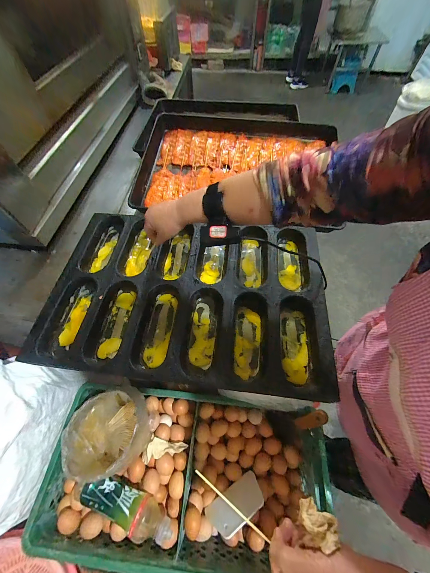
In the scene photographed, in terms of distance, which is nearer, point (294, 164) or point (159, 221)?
point (294, 164)

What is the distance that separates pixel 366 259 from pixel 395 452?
4.596 feet

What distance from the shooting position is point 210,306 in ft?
1.60

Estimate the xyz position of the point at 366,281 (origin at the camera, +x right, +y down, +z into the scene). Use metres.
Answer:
(0.960, -0.030, 1.347)

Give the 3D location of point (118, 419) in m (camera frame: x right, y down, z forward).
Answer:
(-0.225, 0.310, 0.498)

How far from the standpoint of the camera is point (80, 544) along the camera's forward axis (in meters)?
0.46

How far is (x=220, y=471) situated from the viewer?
60.6 cm

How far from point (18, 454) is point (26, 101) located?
0.89 meters

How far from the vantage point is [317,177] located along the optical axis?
268 millimetres

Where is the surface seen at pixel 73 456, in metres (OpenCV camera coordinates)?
(-0.309, 0.370, 0.464)

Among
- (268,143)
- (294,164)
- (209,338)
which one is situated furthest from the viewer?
(268,143)

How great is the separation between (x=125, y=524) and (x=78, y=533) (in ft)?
0.45

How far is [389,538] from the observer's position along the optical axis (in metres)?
0.78

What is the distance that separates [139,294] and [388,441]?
0.50 metres

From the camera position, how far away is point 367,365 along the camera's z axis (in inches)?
13.93

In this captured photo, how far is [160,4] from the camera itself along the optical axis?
4.019ft

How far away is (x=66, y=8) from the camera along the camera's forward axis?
801mm

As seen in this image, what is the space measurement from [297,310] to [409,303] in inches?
9.56

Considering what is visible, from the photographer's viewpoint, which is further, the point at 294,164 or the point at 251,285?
the point at 251,285

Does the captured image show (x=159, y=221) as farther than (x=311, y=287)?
No

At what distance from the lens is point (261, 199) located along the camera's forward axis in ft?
1.05

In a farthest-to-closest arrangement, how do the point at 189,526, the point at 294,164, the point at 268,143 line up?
the point at 268,143
the point at 189,526
the point at 294,164

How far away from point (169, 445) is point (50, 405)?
0.986 feet
